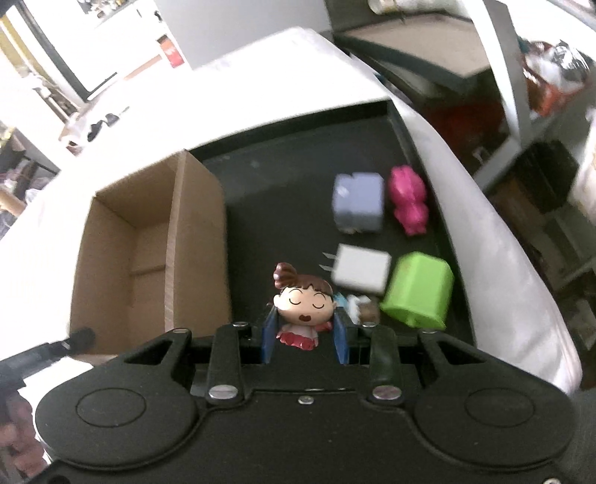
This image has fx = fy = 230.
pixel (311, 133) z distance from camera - 10 in
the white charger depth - 7 in
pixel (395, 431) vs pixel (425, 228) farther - pixel (425, 228)
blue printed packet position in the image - no blue printed packet in view
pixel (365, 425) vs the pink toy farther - the pink toy
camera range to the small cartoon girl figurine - 5 in
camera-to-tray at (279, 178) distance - 10 in
